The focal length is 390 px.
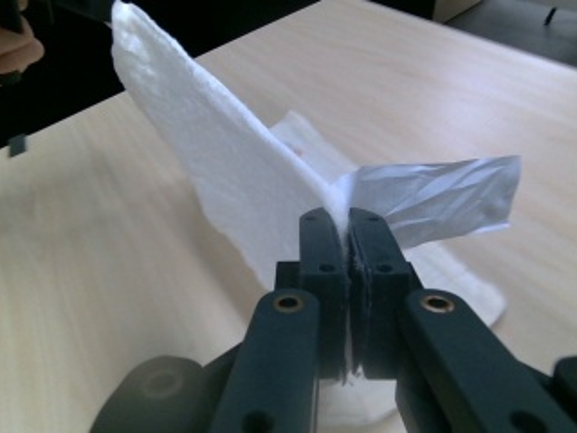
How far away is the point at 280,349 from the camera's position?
0.058 meters

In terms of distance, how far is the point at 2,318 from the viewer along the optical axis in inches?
12.57

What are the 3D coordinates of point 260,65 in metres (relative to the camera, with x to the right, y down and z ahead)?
(-0.036, -0.198, 0.515)

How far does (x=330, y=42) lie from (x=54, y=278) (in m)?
0.425

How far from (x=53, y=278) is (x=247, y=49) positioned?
38.8 cm

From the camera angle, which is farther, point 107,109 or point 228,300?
point 107,109

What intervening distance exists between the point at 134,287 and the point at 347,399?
18.5 cm

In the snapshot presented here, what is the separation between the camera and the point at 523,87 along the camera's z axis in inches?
15.07

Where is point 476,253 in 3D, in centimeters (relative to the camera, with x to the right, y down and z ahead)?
(13.3, 2.6, 27.1)

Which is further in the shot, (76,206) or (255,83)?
(255,83)

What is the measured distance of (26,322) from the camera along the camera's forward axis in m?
0.313

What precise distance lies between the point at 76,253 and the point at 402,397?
0.349m

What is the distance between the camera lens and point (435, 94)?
402 millimetres

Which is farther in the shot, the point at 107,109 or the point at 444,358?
the point at 107,109

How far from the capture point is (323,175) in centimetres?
35.4

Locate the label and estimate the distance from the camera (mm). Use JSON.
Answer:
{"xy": [437, 197], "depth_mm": 125}

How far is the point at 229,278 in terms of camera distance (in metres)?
0.298

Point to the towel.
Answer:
[211, 170]

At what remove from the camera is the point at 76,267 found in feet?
1.116
